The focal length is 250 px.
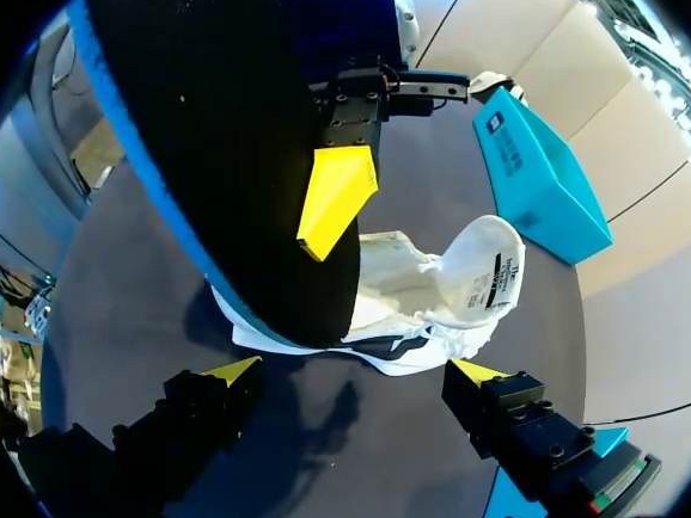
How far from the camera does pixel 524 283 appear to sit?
1.159ft

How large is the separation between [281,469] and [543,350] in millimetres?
427

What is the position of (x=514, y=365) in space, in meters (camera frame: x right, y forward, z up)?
(0.246, 0.282, -0.154)

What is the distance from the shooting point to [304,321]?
83 mm

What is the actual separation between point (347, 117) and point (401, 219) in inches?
9.62

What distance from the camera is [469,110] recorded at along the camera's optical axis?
0.585 m

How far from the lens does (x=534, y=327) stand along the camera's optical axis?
0.322m

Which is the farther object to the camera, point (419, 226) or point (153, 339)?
point (419, 226)

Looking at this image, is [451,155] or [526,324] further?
[451,155]

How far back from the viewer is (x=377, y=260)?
7.28 inches

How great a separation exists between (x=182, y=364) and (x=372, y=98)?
0.257m

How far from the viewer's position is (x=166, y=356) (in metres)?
0.186

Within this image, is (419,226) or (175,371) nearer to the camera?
(175,371)

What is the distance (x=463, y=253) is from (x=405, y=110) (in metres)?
0.097

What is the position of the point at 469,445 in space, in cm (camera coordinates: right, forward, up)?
(15.2, 22.1, -23.2)

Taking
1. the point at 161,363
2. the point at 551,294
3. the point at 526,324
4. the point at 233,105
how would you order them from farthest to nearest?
the point at 551,294, the point at 526,324, the point at 161,363, the point at 233,105

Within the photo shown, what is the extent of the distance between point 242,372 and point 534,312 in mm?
446

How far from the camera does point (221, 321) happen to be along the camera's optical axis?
8.55 inches

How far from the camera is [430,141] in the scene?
1.416 ft

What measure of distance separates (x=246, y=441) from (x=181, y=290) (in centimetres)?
16.1

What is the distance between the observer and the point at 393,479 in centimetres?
18.8

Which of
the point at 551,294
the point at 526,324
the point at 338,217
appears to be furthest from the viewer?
the point at 551,294

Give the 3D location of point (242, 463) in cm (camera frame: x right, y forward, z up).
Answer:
(-10.1, 16.4, -19.2)
